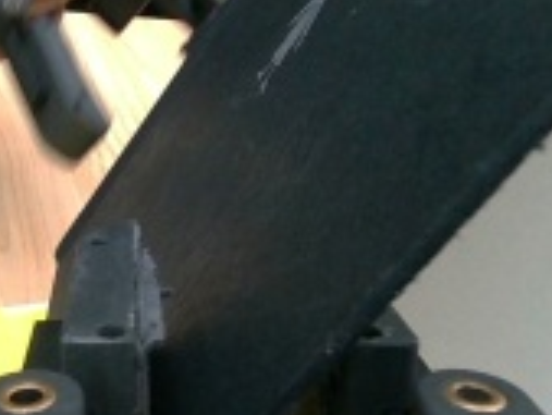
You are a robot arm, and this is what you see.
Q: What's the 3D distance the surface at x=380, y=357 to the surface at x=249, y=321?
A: 14 mm
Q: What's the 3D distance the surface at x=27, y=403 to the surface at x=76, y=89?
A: 165 mm
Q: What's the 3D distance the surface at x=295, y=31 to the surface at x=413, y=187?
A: 56 mm
